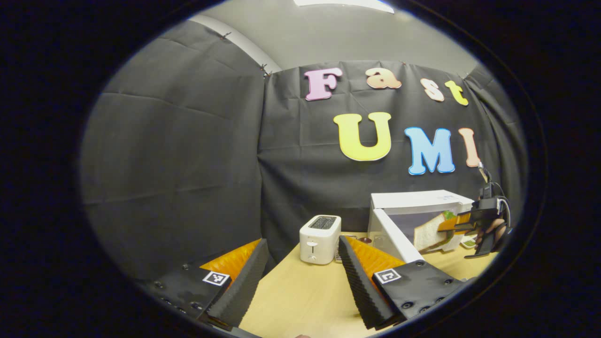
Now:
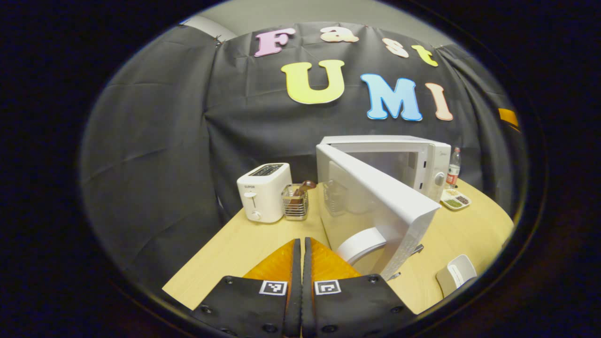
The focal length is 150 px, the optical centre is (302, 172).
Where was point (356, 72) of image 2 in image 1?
[400, 125]
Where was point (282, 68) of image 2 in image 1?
[335, 119]
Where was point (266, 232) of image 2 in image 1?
[319, 271]
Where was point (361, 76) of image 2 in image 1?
[405, 130]
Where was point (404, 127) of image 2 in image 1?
[438, 179]
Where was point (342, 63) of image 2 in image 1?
[389, 116]
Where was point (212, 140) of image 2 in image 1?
[264, 182]
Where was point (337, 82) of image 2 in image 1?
[385, 138]
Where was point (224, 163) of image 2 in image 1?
[274, 206]
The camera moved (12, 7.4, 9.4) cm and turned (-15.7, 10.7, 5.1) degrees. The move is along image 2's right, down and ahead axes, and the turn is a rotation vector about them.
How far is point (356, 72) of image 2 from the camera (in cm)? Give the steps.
In image 1: (400, 125)
Lens distortion: too large to triangulate
Depth ~ 61.3 cm
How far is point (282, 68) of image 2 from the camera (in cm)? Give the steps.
In image 1: (335, 119)
Lens distortion: too large to triangulate
Depth ~ 65.0 cm
